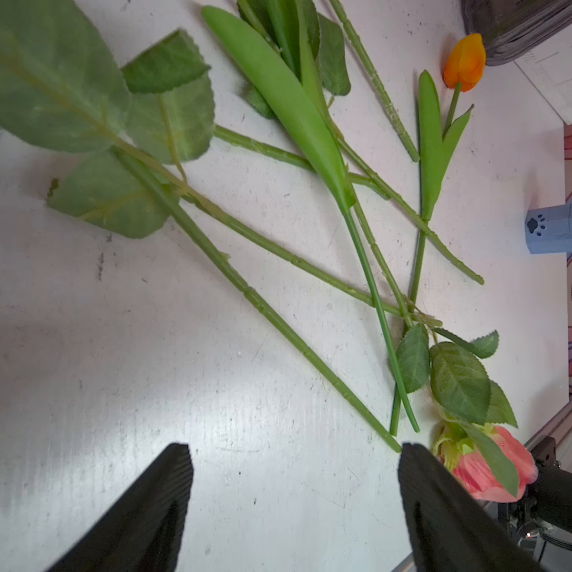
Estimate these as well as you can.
1. Along the direction of approach, how far does the loose green stems at column 268, row 311 lie ahead of the tips? A rough figure will do.
83 millimetres
2. The gripper must shift which way to line up with the loose green stems at column 268, row 311, left or right?
Left
